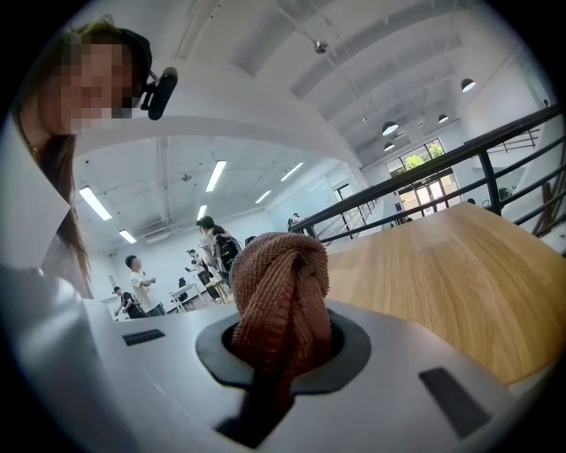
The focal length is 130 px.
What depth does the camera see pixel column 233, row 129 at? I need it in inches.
46.0 in
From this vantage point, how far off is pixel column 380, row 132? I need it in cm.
473.3 cm
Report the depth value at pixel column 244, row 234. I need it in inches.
250.6 in
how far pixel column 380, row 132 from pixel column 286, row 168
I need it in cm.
493.1 cm
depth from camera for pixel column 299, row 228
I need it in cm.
124.9 cm
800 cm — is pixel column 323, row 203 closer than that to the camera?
yes
